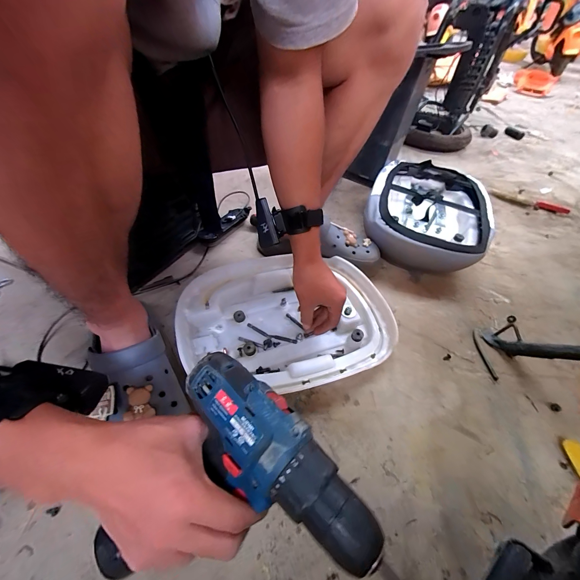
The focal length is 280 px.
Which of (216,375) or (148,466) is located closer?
(148,466)

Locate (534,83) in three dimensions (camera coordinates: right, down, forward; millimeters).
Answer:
(1626, -1373, 1873)

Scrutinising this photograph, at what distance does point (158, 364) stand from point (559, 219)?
112.0 centimetres

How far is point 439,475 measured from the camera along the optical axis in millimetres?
376

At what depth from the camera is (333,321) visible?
435mm

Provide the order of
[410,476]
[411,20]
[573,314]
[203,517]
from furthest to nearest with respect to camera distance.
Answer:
1. [573,314]
2. [410,476]
3. [411,20]
4. [203,517]

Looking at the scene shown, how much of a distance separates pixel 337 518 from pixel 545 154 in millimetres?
1626

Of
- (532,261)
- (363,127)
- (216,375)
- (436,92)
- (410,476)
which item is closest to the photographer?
(216,375)

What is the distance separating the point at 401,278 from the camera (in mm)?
625

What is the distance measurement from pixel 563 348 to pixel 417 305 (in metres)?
0.221

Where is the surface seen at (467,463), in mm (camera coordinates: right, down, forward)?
(245, 240, 389)

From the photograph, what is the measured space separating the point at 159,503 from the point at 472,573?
36.3 cm

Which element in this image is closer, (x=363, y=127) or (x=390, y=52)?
(x=390, y=52)

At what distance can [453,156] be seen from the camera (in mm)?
1106

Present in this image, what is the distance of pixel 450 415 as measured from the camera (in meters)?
0.430

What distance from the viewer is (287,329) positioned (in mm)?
495

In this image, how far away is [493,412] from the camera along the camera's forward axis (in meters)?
0.439

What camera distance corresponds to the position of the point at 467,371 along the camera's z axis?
1.582 ft

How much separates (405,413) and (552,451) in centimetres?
21.4

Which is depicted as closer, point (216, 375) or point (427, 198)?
point (216, 375)

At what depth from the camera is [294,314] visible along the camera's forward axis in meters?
0.521

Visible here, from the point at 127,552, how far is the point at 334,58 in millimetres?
530

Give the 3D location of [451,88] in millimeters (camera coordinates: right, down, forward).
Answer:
(700, -877, 1225)
